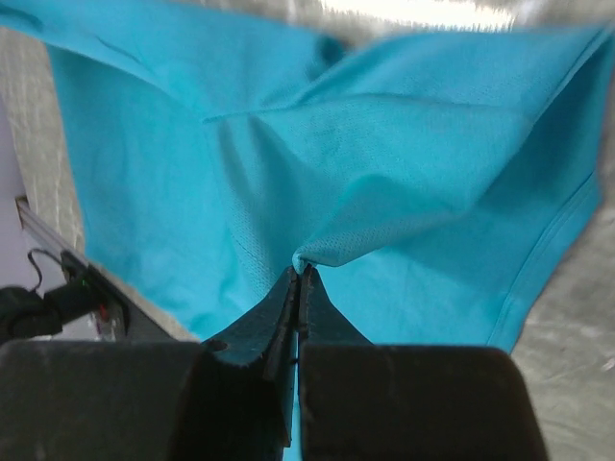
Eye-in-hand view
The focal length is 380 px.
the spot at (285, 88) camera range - 0.26 m.
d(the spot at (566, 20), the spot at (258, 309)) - 0.18 m.
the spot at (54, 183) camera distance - 0.60 m.
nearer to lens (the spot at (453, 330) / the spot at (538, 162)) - The spot at (538, 162).
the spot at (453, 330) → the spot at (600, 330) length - 0.08 m.
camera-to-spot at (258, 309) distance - 0.10 m.
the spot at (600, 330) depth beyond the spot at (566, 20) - 0.03 m.
